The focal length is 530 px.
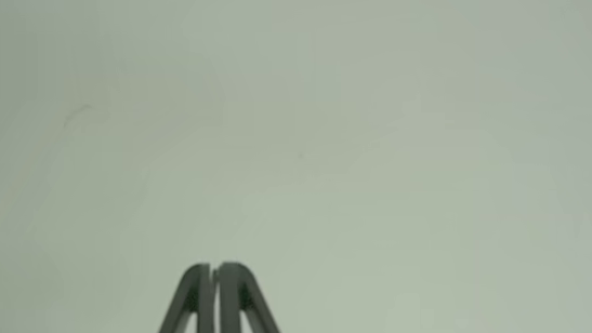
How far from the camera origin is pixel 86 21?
0.514 metres

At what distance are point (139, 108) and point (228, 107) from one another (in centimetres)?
9.6

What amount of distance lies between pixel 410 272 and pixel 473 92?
0.756 feet

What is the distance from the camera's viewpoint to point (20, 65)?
51.8cm

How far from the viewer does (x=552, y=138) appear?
2.119 ft

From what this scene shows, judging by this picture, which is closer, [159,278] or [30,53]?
[30,53]

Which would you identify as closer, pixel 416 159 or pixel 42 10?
pixel 42 10

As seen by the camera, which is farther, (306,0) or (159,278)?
(159,278)

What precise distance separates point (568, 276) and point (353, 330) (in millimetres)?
279

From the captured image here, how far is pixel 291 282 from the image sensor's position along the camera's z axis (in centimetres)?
67.1

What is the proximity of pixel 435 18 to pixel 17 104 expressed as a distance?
437 mm

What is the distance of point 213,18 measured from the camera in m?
0.536

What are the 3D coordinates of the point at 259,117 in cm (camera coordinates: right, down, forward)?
(-4.1, -5.3, 58.2)

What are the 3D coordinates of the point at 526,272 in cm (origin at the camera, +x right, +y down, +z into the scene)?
(29.0, 13.8, 71.3)

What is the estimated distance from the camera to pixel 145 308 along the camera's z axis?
2.149 ft

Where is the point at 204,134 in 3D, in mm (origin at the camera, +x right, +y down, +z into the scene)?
(-101, -35, 579)

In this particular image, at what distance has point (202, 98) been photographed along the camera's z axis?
564 mm

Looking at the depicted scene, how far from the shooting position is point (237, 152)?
593 millimetres

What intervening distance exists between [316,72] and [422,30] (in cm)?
11.1

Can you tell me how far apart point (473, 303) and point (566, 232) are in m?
0.139

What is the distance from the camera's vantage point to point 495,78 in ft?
1.996
